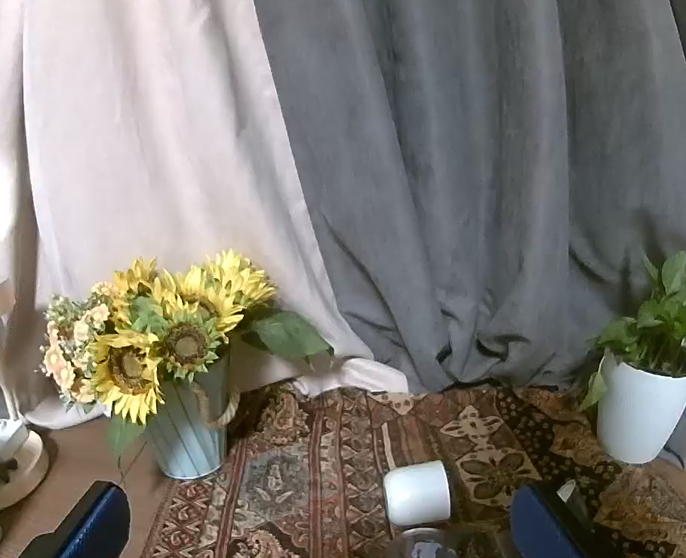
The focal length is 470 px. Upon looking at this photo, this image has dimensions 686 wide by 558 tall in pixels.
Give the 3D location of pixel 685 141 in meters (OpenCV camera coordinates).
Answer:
(0.415, -0.186, 0.435)

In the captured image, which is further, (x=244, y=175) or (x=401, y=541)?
(x=244, y=175)

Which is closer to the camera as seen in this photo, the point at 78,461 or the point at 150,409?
the point at 150,409

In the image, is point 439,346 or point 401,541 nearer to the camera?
point 401,541

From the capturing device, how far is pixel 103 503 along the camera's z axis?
0.08 metres

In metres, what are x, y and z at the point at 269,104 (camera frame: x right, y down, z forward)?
(-0.094, -0.237, 0.589)

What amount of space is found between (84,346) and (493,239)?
0.49 meters

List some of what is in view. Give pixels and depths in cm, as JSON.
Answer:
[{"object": "sunflower vase", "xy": [186, 420], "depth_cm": 49.9}, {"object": "white cup", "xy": [416, 492], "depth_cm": 43.5}]

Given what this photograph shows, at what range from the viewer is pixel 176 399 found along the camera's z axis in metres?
0.48

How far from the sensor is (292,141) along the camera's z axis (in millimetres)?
607

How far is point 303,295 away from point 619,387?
1.407 ft

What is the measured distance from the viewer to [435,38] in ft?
1.57

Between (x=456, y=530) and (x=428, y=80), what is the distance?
50.3 centimetres

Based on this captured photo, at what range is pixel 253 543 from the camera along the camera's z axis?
0.43 m

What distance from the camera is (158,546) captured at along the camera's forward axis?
419mm

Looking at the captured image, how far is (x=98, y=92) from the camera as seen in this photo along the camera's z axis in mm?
514

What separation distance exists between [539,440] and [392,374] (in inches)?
9.54

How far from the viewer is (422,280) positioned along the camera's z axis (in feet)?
1.92
